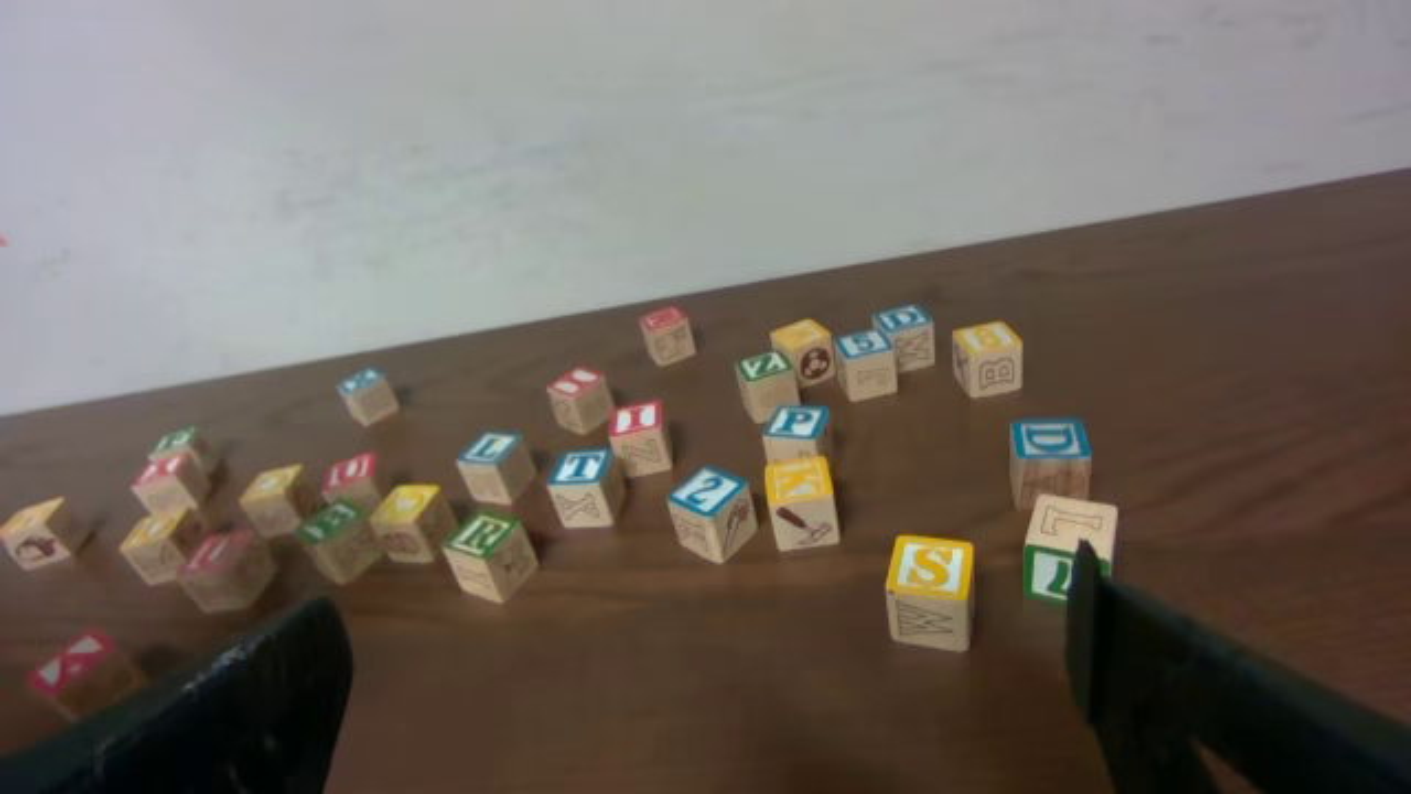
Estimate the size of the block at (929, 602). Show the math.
Physical span ≈ 4.1 cm
Edge pixels: (925, 645), (937, 540)
Apparent span = √((937 − 925)² + (645 − 540)²) = 106 px
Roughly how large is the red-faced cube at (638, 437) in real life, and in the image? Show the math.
Physical span ≈ 3.8 cm
Edge pixels: (632, 407), (645, 472)
Apparent span = √((645 − 632)² + (472 − 407)²) = 66 px
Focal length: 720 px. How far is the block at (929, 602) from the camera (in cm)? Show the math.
Distance from the camera = focal length × physical span / apparent span = 720 × 4.1 / 106 = 27.8 cm
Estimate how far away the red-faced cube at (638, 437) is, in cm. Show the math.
Distance from the camera = focal length × physical span / apparent span = 720 × 3.8 / 66 = 41.5 cm
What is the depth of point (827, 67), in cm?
53.2
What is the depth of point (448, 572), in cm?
38.0
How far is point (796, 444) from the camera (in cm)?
36.5
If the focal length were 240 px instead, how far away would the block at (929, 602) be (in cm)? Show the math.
Distance from the camera = focal length × physical span / apparent span = 240 × 4.1 / 106 = 9.3 cm
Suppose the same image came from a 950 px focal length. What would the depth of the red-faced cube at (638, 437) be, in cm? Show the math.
Distance from the camera = focal length × physical span / apparent span = 950 × 3.8 / 66 = 54.7 cm
